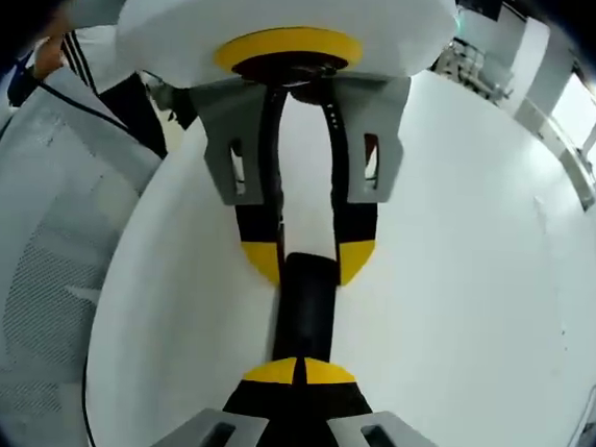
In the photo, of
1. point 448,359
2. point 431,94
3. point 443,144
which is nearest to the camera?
point 448,359

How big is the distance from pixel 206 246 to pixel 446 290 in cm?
20.8

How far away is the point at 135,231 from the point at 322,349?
0.205 m

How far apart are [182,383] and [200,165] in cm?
21.2

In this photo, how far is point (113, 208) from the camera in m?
0.190

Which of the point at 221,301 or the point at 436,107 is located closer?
the point at 221,301

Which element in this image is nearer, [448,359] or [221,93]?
[221,93]

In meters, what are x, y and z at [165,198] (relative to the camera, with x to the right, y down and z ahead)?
(-0.138, -0.030, 0.200)

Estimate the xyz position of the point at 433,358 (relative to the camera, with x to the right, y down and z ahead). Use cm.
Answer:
(10.8, 10.2, 12.3)

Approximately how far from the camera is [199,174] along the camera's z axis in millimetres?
214

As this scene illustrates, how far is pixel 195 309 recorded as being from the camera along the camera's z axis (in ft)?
0.479

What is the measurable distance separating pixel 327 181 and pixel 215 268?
12.6 cm

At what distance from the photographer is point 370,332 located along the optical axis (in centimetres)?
13.8

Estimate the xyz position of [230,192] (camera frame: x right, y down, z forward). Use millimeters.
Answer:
(-34, -16, 107)

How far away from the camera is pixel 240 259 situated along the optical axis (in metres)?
0.166

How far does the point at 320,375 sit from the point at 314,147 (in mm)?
212

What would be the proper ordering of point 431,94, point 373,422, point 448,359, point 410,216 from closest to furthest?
point 373,422 → point 448,359 → point 410,216 → point 431,94

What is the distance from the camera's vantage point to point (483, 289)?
0.148m

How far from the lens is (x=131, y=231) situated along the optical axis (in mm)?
181

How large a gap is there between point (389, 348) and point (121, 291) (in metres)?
0.237

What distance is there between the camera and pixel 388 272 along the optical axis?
16.0 centimetres

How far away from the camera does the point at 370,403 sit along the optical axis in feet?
0.362

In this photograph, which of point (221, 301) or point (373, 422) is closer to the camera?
point (373, 422)
